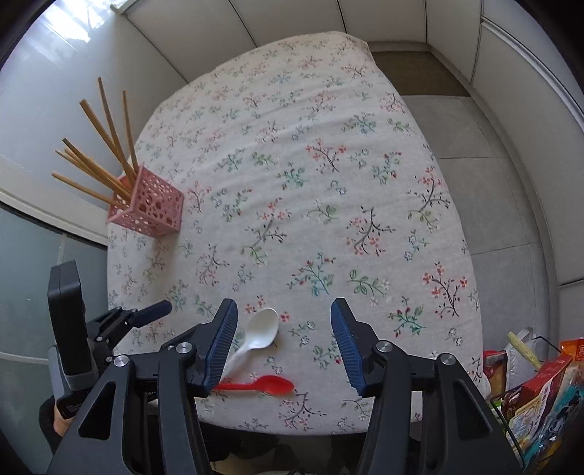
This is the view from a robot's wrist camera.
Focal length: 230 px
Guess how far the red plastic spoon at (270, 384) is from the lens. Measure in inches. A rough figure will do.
9 inches.
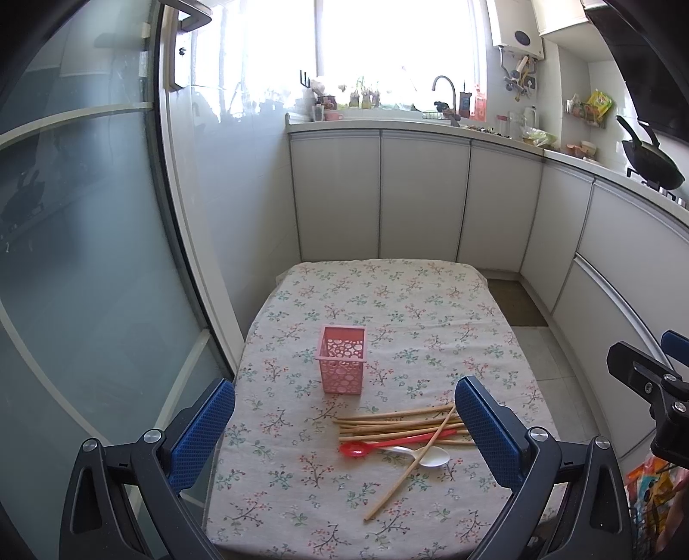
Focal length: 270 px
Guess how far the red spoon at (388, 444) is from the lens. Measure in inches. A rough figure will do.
14 inches.
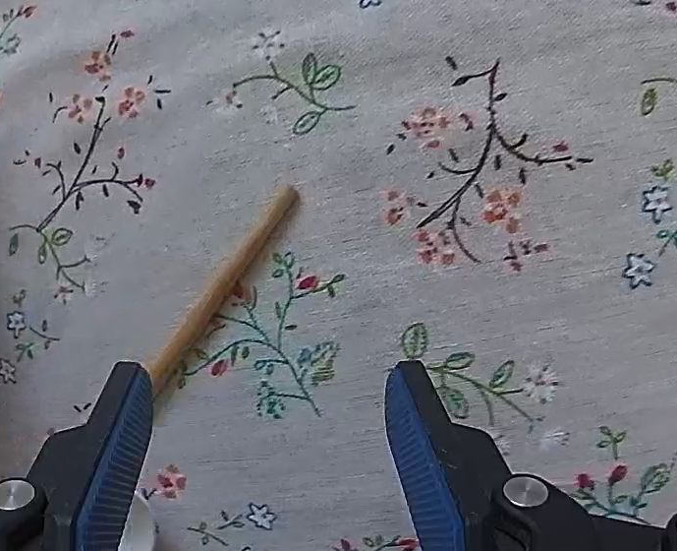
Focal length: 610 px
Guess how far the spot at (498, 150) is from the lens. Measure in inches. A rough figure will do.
6 inches.
